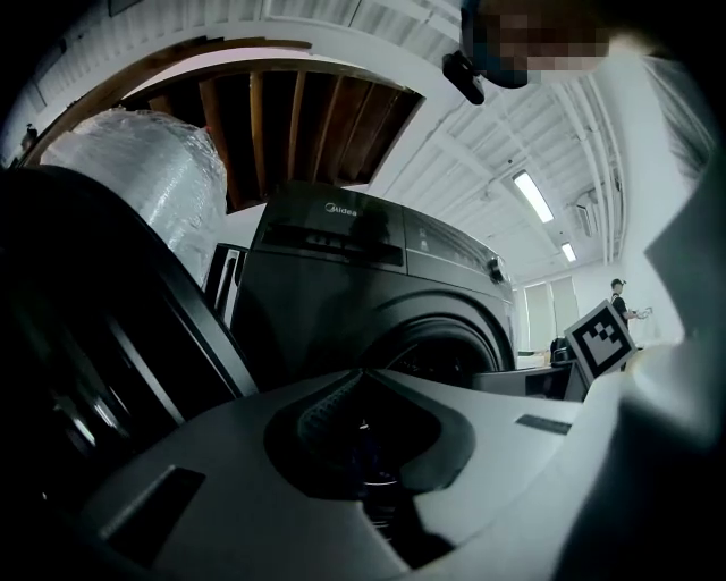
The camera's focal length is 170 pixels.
How far from the camera would you say the surface at (210, 252) is?
0.475 meters.
What's the camera's distance to the surface at (289, 211)?
0.207 meters.
Does the surface at (294, 294) lie farther from the camera than the surface at (356, 188)?
No.
Compute the depth of the surface at (364, 301) in camera coordinates.
0.202 meters.
Next, the distance between the surface at (474, 228) and the surface at (356, 188).
2.302 meters.
Range to the surface at (256, 249)?
0.183 meters.
What is the true 3D distance from the surface at (256, 249) to the surface at (289, 211)?
0.066 meters.
